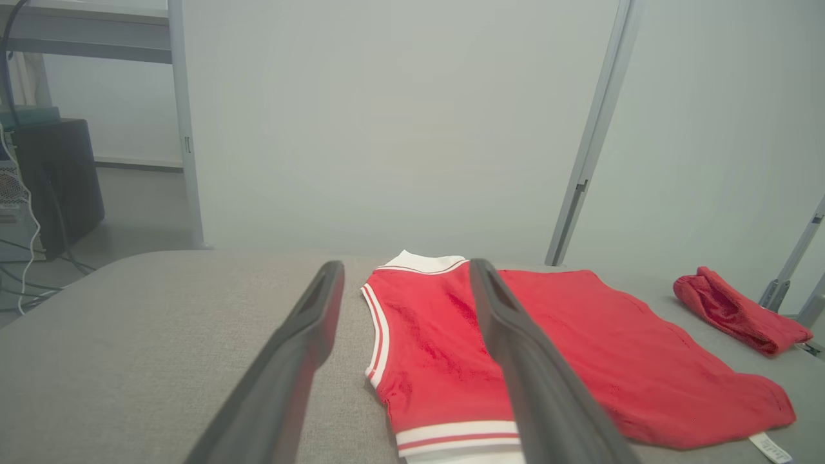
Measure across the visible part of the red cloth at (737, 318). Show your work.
Actual span: about 5.6 cm
Edges: (728, 334), (749, 300)
Span in pixels = sqrt((749 - 728)^2 + (334 - 300)^2) = 40 px
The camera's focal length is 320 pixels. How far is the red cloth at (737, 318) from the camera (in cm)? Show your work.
Distance from the camera = focal length * actual span / span in pixels = 320 * 5.6 / 40 = 44.8 cm
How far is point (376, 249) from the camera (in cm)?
86.7
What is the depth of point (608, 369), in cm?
32.4
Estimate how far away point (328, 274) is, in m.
0.097
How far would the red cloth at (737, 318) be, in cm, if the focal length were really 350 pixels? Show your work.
Distance from the camera = focal length * actual span / span in pixels = 350 * 5.6 / 40 = 49.0 cm
